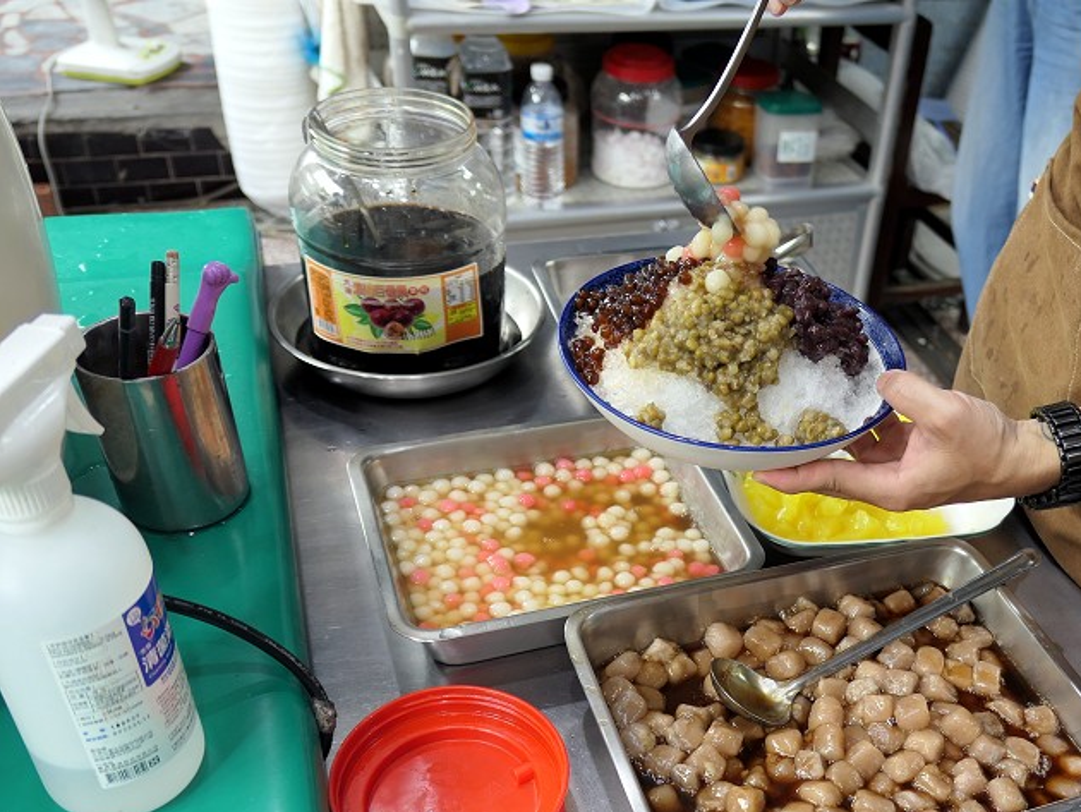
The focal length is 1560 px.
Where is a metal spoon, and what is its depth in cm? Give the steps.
Pixel: (783, 694)
Opposite edges: (728, 704), (1037, 560)
Apparent size = sqrt((1037 - 728)**2 + (704 - 560)**2) = 341 px
Physical size ~ 21.6 cm
Depth = focal length * physical size / apparent size = 1560 * 21.6 / 341 = 98.8 cm
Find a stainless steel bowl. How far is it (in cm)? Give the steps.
Pixel: (419, 381)
Opposite edges: (282, 347), (532, 337)
Apparent size = sqrt((532 - 282)**2 + (347 - 337)**2) = 250 px
Physical size ~ 19.9 cm
Depth = focal length * physical size / apparent size = 1560 * 19.9 / 250 = 124.2 cm
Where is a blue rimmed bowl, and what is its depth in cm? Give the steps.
Pixel: (718, 448)
Opposite edges: (573, 380), (889, 407)
Apparent size = sqrt((889 - 573)**2 + (407 - 380)**2) = 317 px
Physical size ~ 19.3 cm
Depth = focal length * physical size / apparent size = 1560 * 19.3 / 317 = 95.0 cm
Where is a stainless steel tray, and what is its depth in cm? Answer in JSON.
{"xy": [834, 582], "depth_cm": 107.2}
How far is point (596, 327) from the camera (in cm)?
103.8
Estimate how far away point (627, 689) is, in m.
0.974
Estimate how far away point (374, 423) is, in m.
1.199
